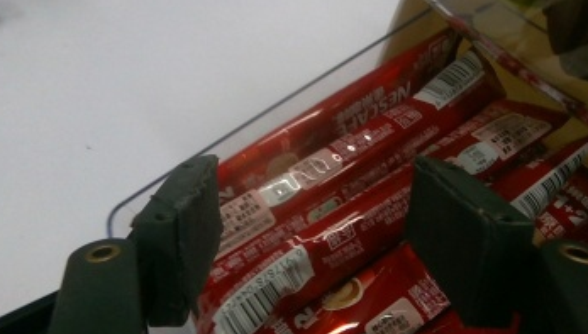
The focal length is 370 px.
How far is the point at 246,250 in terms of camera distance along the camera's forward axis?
0.12 m

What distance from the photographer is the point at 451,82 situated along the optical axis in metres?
0.14

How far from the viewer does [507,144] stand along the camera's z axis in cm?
12.7

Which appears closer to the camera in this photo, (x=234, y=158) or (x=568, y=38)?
(x=568, y=38)

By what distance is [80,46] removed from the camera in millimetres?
233

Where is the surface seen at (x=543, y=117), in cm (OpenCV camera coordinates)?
(9.0, -1.8, 13.5)

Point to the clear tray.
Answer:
(292, 187)

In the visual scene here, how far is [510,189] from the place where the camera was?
0.401 ft

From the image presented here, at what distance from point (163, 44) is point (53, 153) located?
0.10 m

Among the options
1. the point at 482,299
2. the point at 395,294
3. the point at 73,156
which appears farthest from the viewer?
the point at 73,156

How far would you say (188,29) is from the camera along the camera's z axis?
254mm

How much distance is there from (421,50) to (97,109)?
174 mm

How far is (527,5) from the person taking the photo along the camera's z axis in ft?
0.32

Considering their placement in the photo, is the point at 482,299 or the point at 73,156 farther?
the point at 73,156

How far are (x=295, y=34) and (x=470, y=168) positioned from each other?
180mm

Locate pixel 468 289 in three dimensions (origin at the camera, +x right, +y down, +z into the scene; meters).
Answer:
(0.033, 0.023, 0.072)

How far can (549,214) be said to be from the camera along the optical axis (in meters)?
0.13

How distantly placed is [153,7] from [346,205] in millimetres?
230
